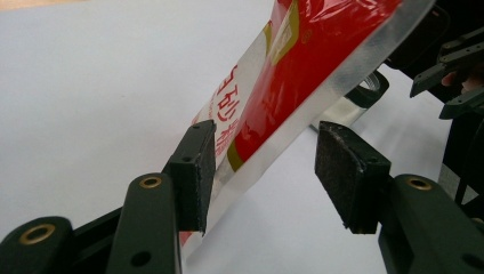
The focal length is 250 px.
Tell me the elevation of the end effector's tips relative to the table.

The drop is 12.9 centimeters.

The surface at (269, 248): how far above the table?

Its height is 0.0 centimeters.

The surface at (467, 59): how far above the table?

It's 13.9 centimeters up.

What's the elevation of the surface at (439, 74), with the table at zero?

Its height is 11.8 centimeters.

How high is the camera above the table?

It's 21.2 centimeters up.

